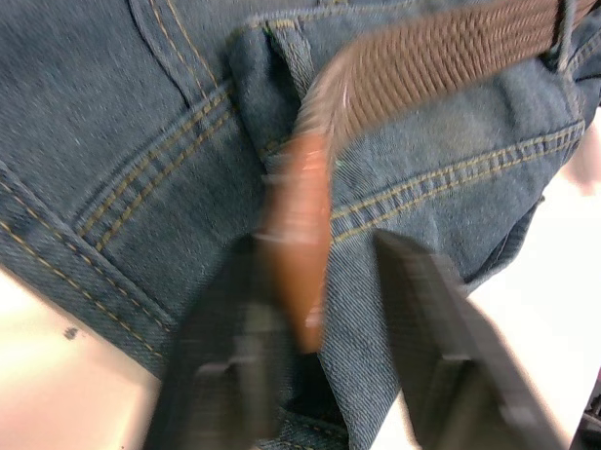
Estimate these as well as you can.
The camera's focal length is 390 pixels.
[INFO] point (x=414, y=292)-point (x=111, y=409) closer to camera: point (x=414, y=292)
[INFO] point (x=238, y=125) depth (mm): 125
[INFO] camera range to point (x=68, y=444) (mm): 104
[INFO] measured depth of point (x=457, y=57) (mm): 148
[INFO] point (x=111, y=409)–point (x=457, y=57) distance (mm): 168
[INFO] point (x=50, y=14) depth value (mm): 102
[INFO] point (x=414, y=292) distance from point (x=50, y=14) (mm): 116
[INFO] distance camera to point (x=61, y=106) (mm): 103
